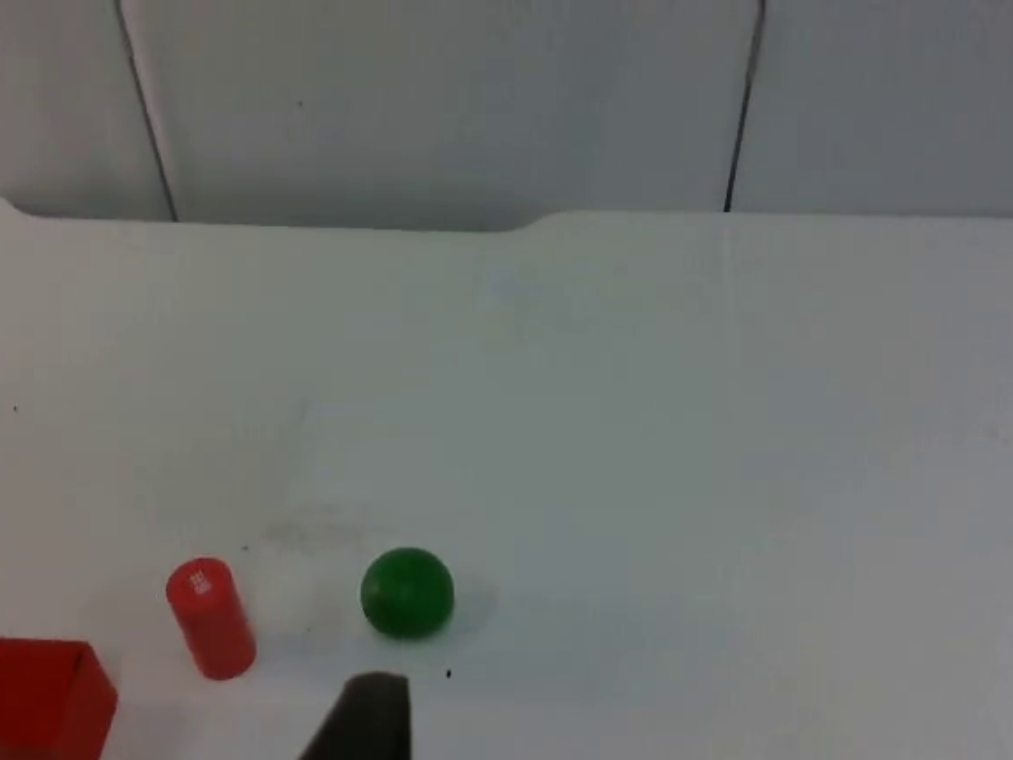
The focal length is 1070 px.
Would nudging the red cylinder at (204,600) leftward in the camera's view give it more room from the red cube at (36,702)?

no

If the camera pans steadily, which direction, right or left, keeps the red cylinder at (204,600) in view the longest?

left

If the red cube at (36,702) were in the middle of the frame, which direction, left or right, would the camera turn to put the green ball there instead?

right

